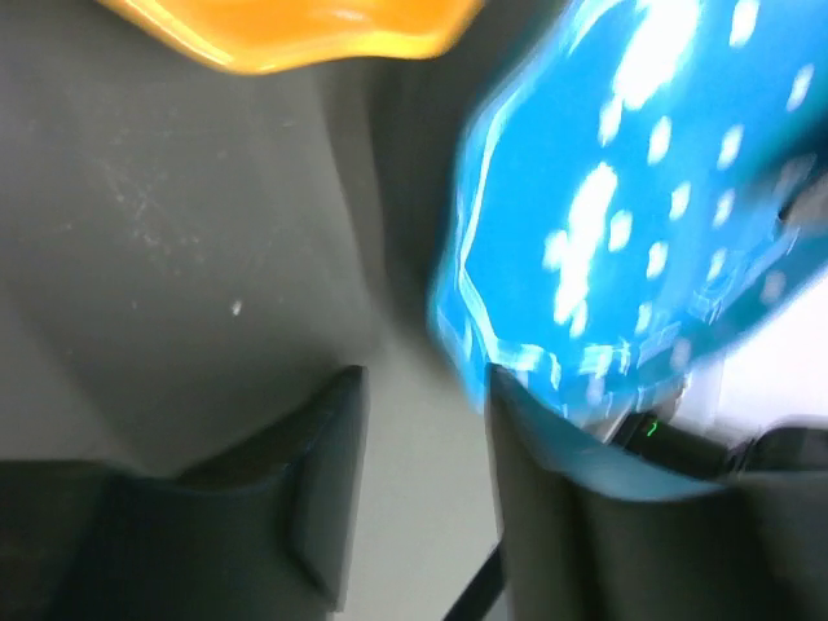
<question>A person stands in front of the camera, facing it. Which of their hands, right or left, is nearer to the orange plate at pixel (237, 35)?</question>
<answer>right</answer>
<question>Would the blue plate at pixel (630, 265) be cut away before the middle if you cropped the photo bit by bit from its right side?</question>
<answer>yes</answer>
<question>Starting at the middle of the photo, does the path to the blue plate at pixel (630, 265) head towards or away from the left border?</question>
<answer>away from</answer>
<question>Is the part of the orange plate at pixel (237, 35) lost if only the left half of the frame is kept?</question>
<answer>no</answer>
